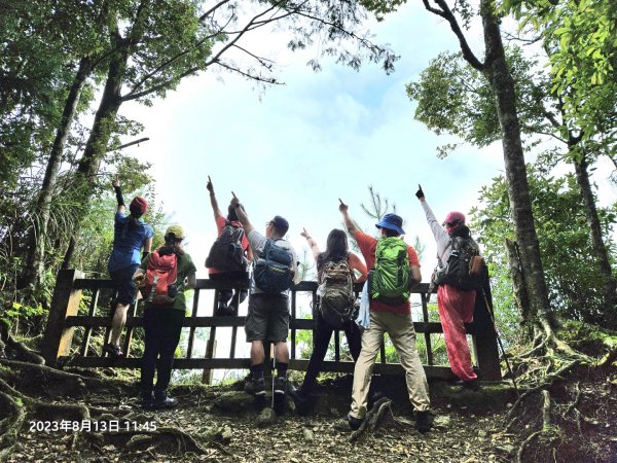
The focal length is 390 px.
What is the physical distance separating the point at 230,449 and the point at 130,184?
7.11 metres

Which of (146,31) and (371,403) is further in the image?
(146,31)

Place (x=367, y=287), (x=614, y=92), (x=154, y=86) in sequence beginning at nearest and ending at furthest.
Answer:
(x=367, y=287)
(x=614, y=92)
(x=154, y=86)

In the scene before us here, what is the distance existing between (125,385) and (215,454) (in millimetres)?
2121

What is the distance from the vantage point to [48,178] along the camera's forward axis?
6.93 metres

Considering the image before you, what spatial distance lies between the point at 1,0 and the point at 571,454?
28.4ft

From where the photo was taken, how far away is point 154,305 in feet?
15.2

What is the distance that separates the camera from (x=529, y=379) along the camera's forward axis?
485 cm

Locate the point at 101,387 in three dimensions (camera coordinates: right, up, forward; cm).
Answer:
(-267, -201, 502)

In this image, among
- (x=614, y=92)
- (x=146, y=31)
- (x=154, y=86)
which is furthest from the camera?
(x=154, y=86)

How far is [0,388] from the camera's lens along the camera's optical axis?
426 cm

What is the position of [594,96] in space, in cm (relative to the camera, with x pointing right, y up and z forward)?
(420, 198, 571)

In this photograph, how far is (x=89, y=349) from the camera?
6699 millimetres

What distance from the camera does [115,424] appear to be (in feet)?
12.8

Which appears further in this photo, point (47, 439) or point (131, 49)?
point (131, 49)

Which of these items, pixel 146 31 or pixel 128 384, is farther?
pixel 146 31

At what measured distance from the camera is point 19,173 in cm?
686

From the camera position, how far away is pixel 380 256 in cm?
450

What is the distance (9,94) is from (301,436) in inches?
275

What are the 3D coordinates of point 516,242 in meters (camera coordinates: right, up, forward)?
(3.46, -0.18, 6.47)

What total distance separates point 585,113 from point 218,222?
570cm

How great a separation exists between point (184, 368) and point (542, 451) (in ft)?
13.4

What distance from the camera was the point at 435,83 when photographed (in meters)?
11.8
